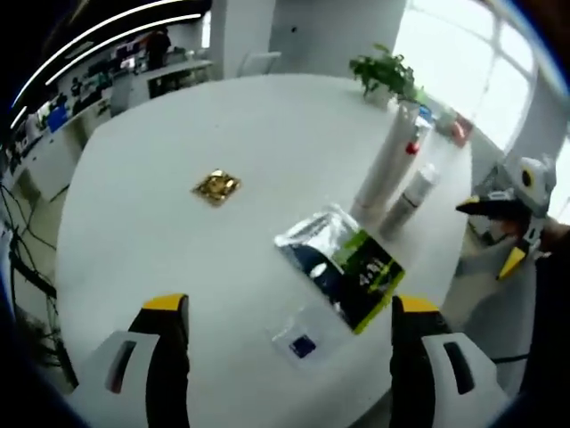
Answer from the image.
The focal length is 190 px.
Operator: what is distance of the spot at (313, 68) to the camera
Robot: The spot at (313, 68) sits about 2.332 m away.
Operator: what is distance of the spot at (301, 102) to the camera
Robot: The spot at (301, 102) sits about 0.598 m away.
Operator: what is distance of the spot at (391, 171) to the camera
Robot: The spot at (391, 171) sits about 0.213 m away.
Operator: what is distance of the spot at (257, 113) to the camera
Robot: The spot at (257, 113) sits about 0.489 m away.
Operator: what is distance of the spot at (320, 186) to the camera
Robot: The spot at (320, 186) sits about 0.320 m away.
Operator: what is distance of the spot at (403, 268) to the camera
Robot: The spot at (403, 268) sits about 0.237 m away.
